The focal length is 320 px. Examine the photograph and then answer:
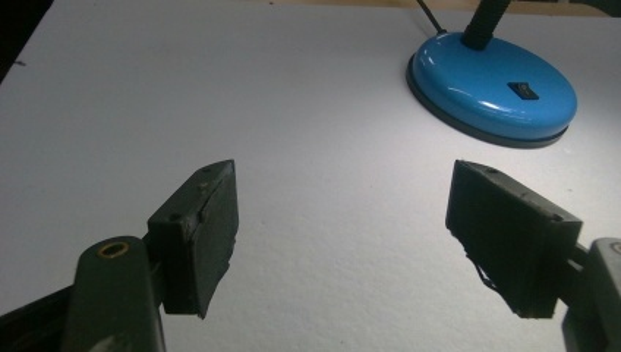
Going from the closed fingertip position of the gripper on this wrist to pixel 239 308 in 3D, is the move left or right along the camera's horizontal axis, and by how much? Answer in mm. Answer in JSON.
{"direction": "left", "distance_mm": 42}

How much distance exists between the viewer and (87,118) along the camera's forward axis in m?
0.21

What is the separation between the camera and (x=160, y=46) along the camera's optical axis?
0.27 metres

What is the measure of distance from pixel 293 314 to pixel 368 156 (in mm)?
116

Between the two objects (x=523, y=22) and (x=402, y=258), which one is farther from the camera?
(x=523, y=22)

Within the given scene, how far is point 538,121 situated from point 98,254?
0.923 ft

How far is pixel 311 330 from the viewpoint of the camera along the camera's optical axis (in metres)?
0.14

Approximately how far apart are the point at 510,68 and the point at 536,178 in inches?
4.22

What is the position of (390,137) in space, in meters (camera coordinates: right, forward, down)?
(0.059, 0.235, -0.029)

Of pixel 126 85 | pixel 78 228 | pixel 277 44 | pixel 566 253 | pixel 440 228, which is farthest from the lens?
pixel 277 44

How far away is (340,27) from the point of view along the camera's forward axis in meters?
0.34

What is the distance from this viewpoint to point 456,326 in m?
0.15

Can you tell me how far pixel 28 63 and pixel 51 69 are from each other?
0.061ft

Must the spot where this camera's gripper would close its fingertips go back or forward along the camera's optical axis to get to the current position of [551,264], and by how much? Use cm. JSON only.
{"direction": "back", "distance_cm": 4.3}

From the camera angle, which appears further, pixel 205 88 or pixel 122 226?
pixel 205 88

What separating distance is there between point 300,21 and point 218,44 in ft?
0.33

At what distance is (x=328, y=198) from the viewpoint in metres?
0.19

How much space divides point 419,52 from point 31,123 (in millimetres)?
294

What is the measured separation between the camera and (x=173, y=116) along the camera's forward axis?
0.714ft

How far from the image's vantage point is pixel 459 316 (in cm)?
15.5

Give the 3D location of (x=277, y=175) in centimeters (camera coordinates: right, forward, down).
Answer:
(-2.0, 19.7, -0.1)

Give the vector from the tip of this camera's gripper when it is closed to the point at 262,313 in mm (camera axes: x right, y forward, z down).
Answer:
(-31, 32, 60)

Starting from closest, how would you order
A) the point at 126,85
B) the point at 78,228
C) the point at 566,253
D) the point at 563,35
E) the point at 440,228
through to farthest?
the point at 566,253
the point at 78,228
the point at 440,228
the point at 126,85
the point at 563,35

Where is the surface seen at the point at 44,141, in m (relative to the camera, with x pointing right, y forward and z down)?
(-0.160, 0.190, -0.021)

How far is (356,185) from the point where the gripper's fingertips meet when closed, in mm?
91

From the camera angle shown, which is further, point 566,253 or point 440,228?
point 440,228

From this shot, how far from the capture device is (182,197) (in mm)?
75
